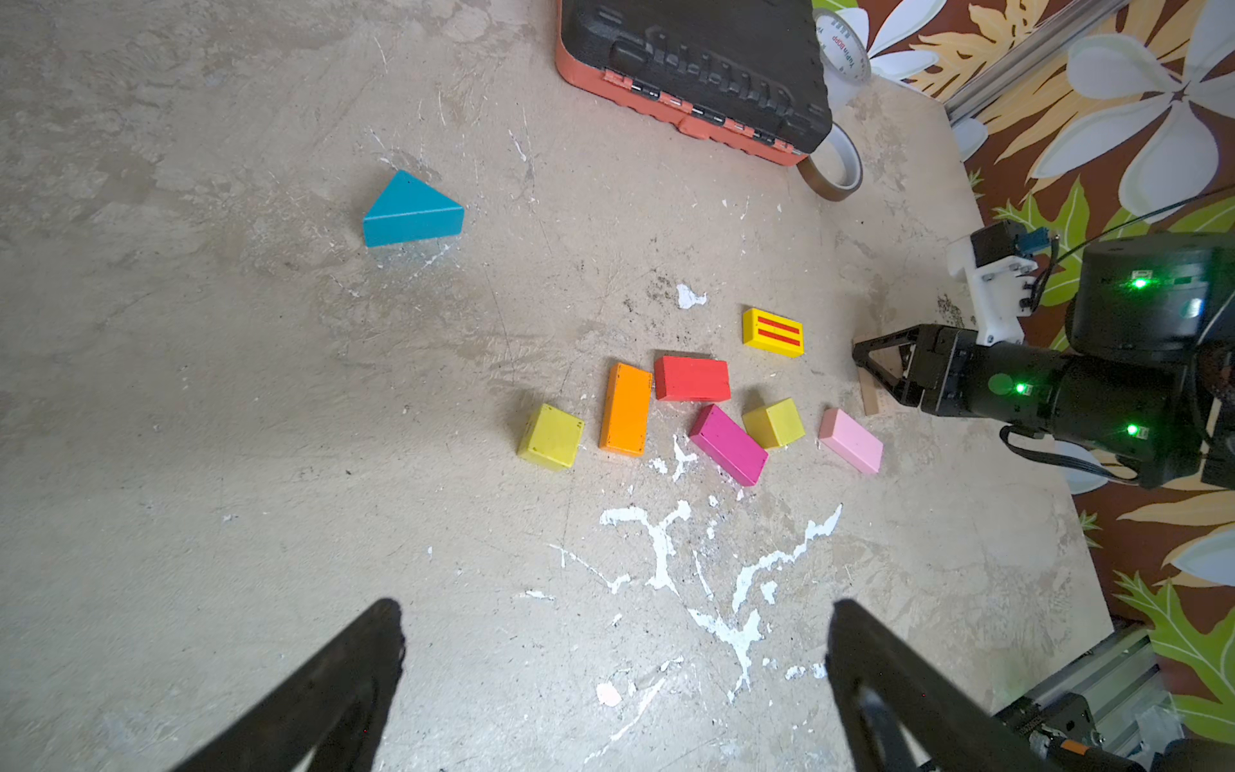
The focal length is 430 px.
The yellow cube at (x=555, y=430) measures 0.033 meters across.
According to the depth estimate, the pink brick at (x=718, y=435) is 0.328 meters from the camera.
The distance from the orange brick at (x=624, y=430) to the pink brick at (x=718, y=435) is 0.078 meters.
